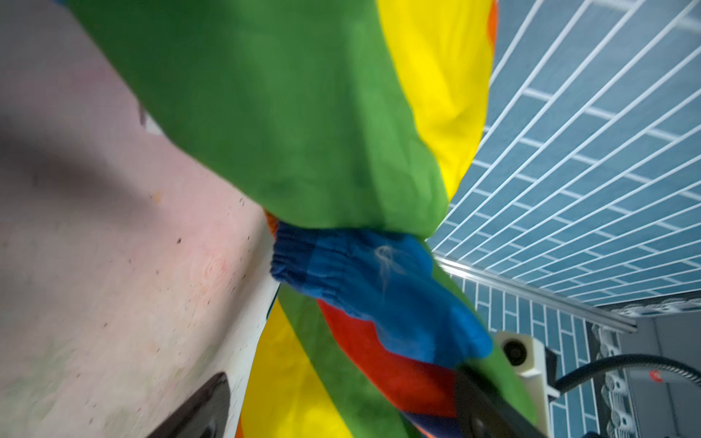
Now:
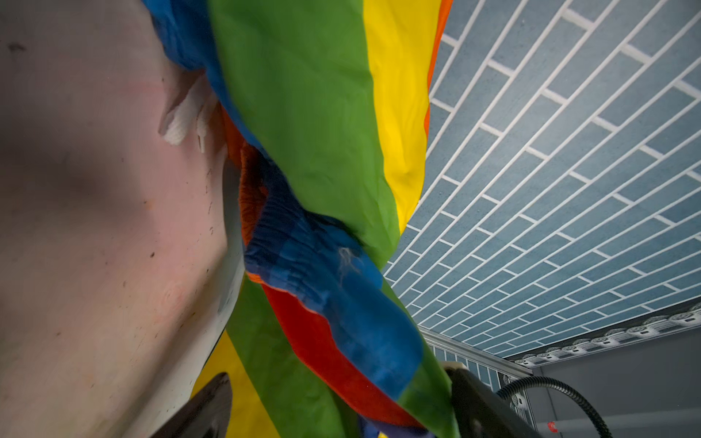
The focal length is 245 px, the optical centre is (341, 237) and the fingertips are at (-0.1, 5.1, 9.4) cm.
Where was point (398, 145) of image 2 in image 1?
[439, 82]
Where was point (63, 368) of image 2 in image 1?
[122, 345]
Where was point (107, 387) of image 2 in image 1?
[173, 348]
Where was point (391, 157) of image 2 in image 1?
[427, 103]
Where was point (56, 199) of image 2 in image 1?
[46, 221]
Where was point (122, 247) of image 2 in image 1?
[141, 243]
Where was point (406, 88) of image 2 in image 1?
out of view
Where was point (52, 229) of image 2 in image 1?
[55, 247]
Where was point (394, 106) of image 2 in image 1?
[424, 25]
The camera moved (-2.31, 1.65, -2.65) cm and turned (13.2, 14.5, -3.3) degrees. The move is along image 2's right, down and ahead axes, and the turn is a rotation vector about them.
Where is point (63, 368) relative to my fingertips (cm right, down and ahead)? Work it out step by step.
Same point in image 1: (122, 345)
Lens distortion: small
Without the rotation = (122, 345) rotated by (-13.2, -14.5, 3.3) degrees = (-103, 461)
Disparity in x = -103 - 63 = -166 px
Pixels from centre = -103 - 341 = -444 px
Depth = (focal length * move right - pixels from centre * move ahead) / disparity = (245 * (-2.31) - (-444) * (-2.65)) / (-166) = (-565.95 - 1176.6) / (-166) = -1742.55 / (-166) = 10.5 cm
Right of the camera ~ -12.0 cm
Down from the camera ~ 5.2 cm
From the fingertips = (right, down, depth) - fingertips = (-12.0, 5.2, 10.5) - (-0.1, 5.1, 9.4) = (-11.9, 0.1, 1.1) cm
Would the fingertips close on that exact spot? no
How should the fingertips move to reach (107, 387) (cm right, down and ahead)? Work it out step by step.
Same point in image 1: (173, 348)
Lens distortion: small
Without the rotation = (173, 348) rotated by (-13.2, -14.5, 3.3) degrees = (1, 456)
Disparity in x = 1 - 107 = -106 px
Pixels from centre = 1 - 341 = -340 px
Depth = (focal length * move right - pixels from centre * move ahead) / disparity = (245 * (-2.31) - (-340) * (-2.65)) / (-106) = (-565.95 - 901) / (-106) = -1466.95 / (-106) = 13.8 cm
Right of the camera ~ -13.2 cm
Down from the camera ~ 7.8 cm
From the fingertips = (right, down, depth) - fingertips = (-13.2, 7.8, 13.8) - (-0.1, 5.1, 9.4) = (-13.1, 2.7, 4.4) cm
Would the fingertips close on that exact spot? no
